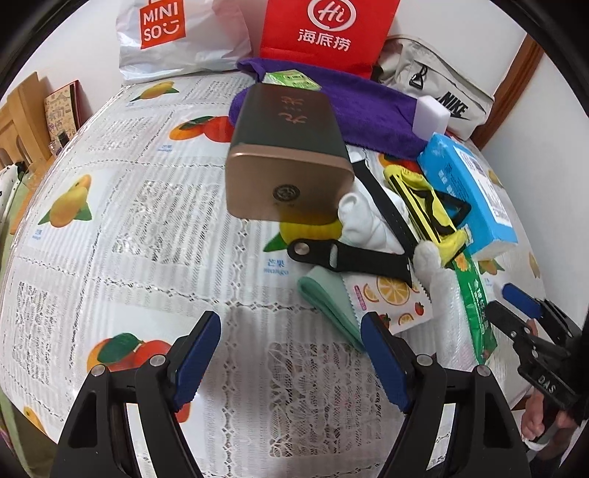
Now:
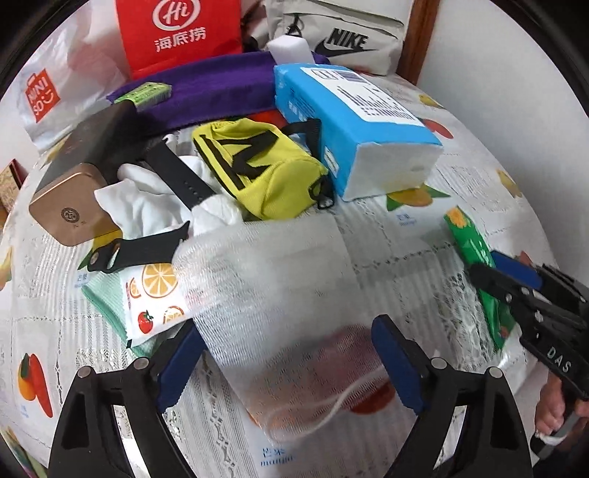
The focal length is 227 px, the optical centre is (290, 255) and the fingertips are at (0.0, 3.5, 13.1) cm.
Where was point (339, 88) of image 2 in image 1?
[479, 183]
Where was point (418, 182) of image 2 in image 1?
[494, 258]
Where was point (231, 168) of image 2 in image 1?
[429, 220]
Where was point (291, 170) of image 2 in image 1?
[462, 240]
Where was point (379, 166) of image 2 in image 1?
[491, 249]
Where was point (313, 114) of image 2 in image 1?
[466, 198]
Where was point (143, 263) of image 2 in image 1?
[376, 274]
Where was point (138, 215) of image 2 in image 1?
[374, 231]
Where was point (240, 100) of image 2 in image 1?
[402, 146]
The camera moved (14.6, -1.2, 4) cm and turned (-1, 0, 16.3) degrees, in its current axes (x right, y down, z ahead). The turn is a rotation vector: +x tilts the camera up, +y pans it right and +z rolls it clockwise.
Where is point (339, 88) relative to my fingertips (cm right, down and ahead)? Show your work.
In image 1: (479, 183)
Lens distortion: too large to triangulate
Depth ≈ 14.2 cm
Right of the camera ≈ 3.9 cm
Down from the camera ≈ -13.4 cm
From the fingertips = (right, down, depth) − fingertips = (3.9, -13.4, 14.2) − (0.0, 3.5, 13.1) = (3.9, -16.9, 1.1) cm
Between the fingers? no
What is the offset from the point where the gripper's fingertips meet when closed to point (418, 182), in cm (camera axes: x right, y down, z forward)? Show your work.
In image 1: (494, 258)
Lens distortion: too large to triangulate
Depth ≈ 16.6 cm
Right of the camera ≈ 11.0 cm
Down from the camera ≈ -6.3 cm
From the fingertips = (right, down, depth) − fingertips = (11.0, -6.3, 16.6) − (0.0, 3.5, 13.1) = (11.0, -9.8, 3.5) cm
Between the fingers? no
